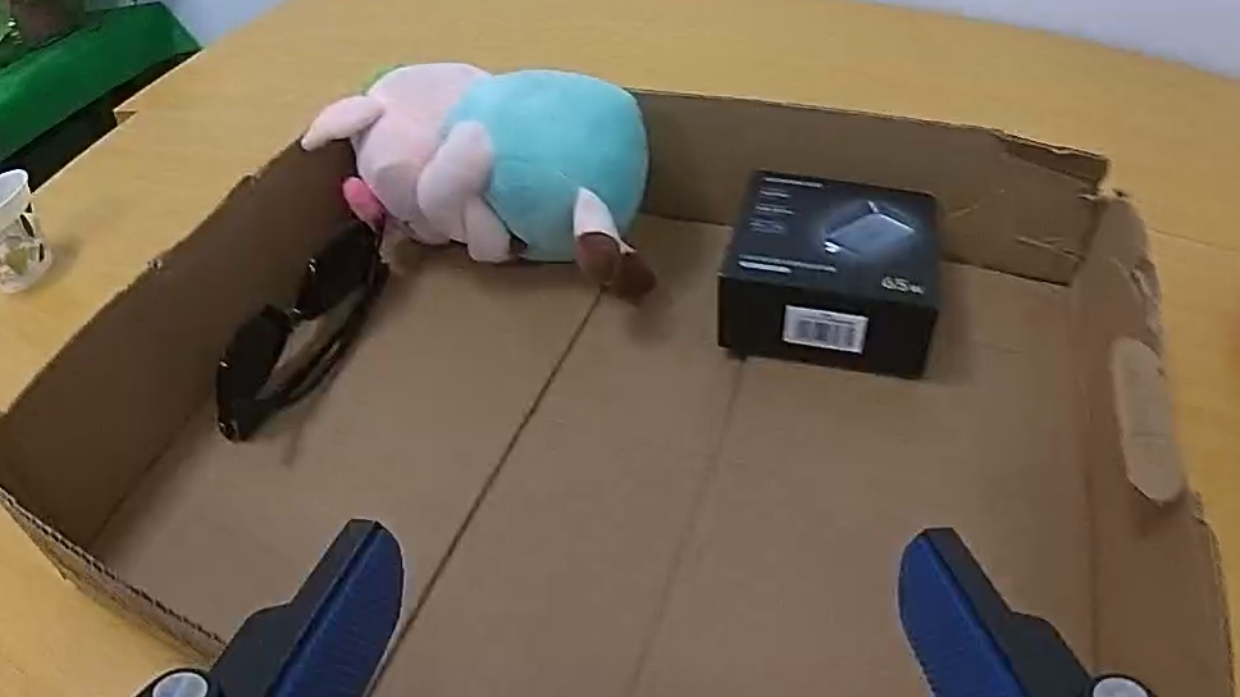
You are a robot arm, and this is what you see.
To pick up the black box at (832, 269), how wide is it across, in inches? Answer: Something like 3.9 in.
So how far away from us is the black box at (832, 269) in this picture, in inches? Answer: I'd say 14.0 in.
